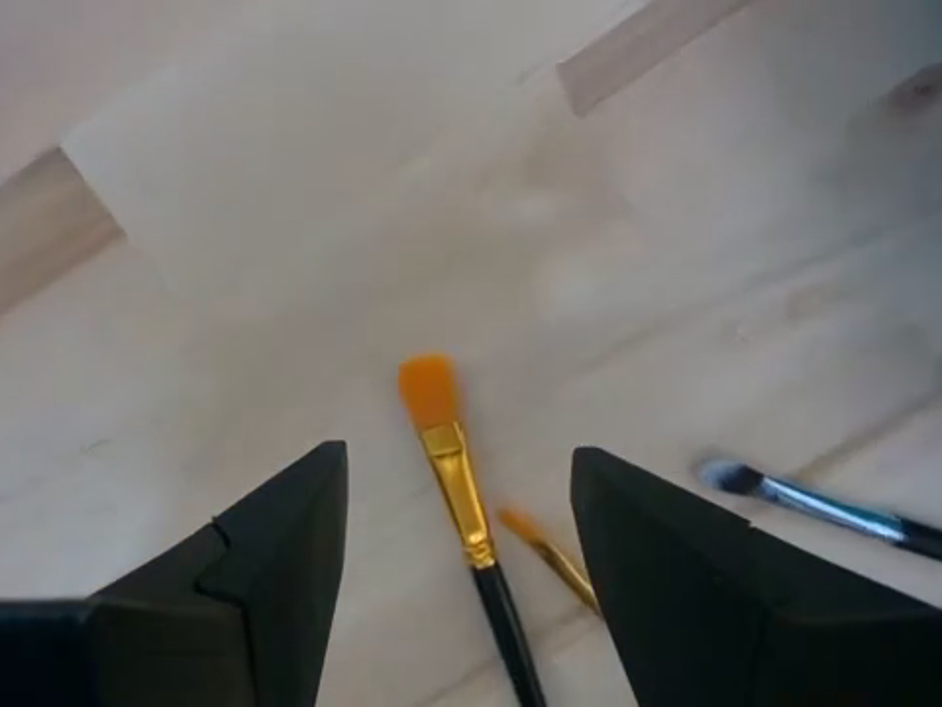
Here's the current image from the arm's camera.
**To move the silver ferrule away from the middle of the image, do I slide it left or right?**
right

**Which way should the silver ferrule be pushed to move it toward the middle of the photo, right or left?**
left

